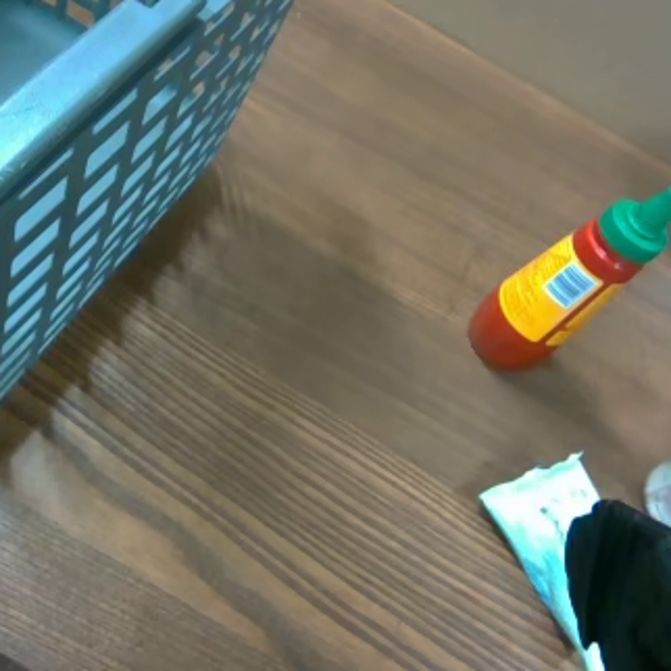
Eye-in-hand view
[request] How long do you think the sauce bottle at column 557, row 292 is? [mm] No need to be exact.
[reply] 177 millimetres.
[request] Give me the depth of the sauce bottle at column 557, row 292. [mm] No need to be exact.
[reply] 442 millimetres.
[request] Is the sauce bottle at column 557, row 292 more than 30 millimetres wide, edge to edge?
[reply] Yes.
